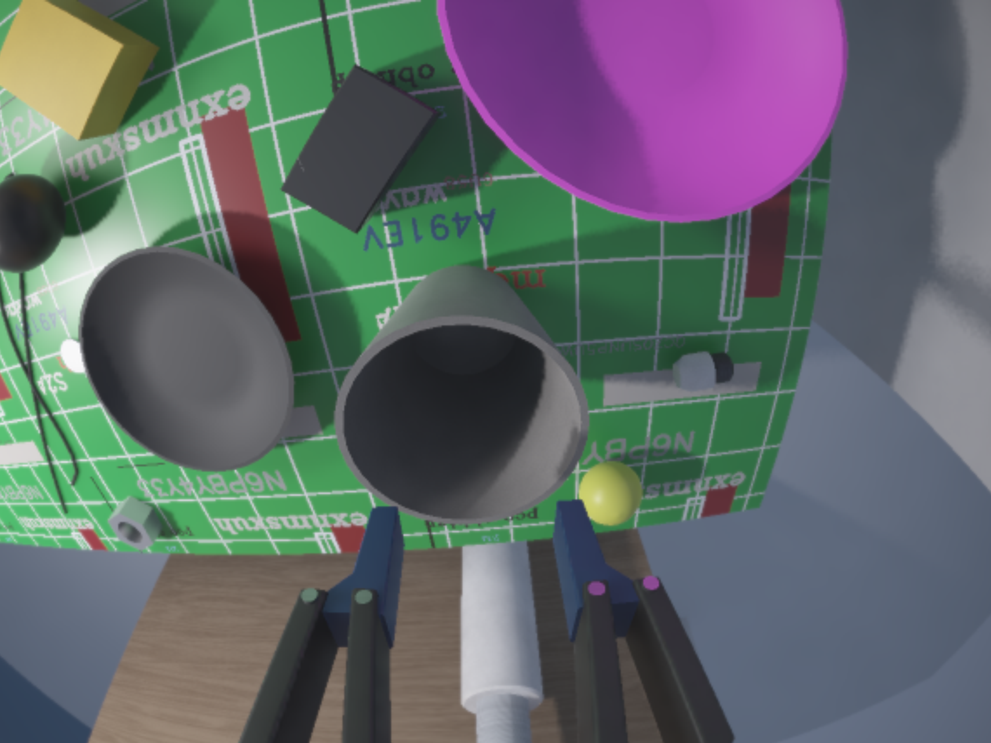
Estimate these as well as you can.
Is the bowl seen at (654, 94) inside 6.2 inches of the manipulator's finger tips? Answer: no
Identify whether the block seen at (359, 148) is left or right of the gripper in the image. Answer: left
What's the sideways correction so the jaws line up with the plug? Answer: right by 5.0 inches
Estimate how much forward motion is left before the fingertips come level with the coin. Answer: 5.0 inches
